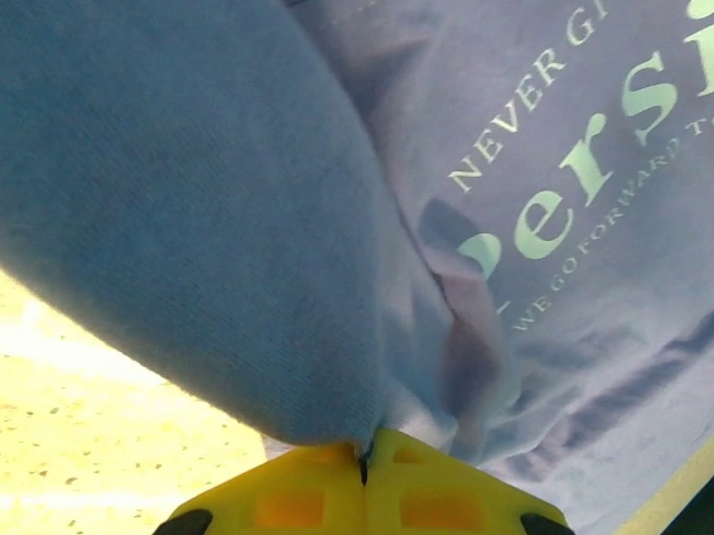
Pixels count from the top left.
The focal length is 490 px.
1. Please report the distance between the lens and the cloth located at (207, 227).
97 mm
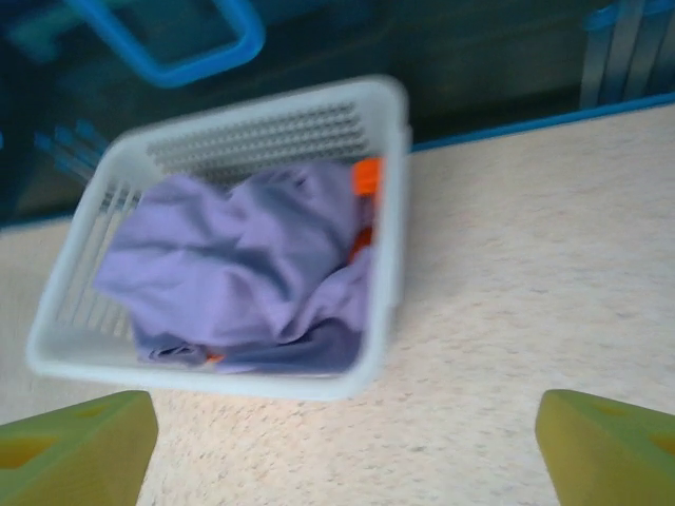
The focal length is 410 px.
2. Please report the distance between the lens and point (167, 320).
340 mm
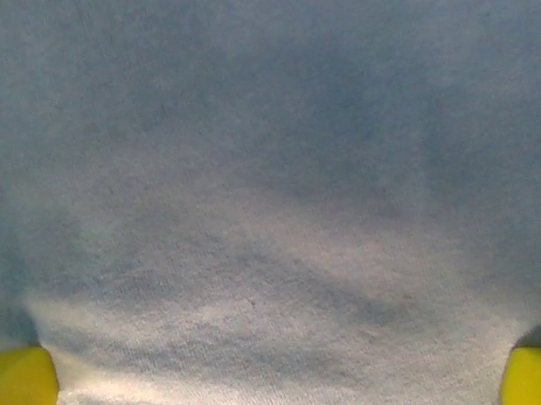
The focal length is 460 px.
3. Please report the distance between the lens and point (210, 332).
102 mm
